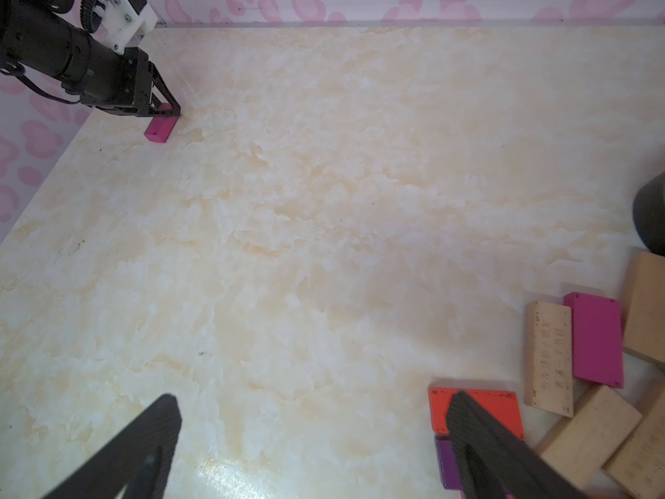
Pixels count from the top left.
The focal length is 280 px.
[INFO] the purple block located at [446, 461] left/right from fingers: 4 inches to the right.
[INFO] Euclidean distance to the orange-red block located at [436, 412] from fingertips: 7 inches.
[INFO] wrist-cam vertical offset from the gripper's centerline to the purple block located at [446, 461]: 5 inches down.
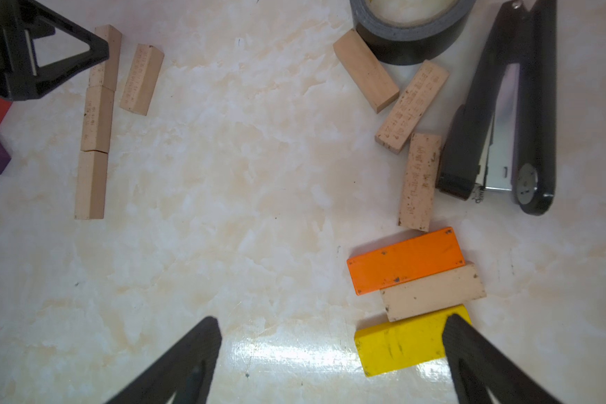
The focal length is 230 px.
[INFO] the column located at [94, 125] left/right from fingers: 11 inches to the left.
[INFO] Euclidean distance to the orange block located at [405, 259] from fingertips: 5 inches.
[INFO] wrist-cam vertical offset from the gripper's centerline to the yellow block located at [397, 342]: 4 inches down.
